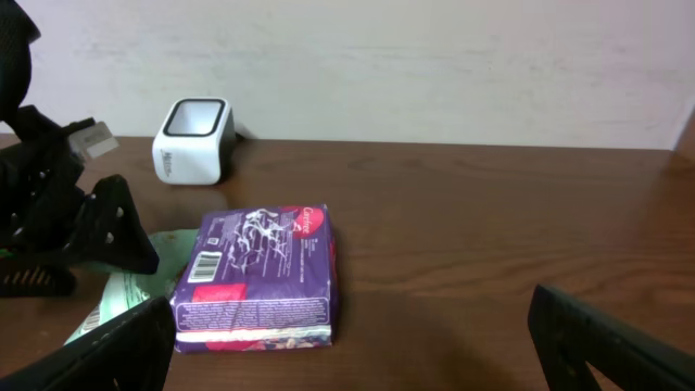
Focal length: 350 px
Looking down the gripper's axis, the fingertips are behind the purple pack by 0.12 meters.
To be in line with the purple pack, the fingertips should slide 0.06 meters left.
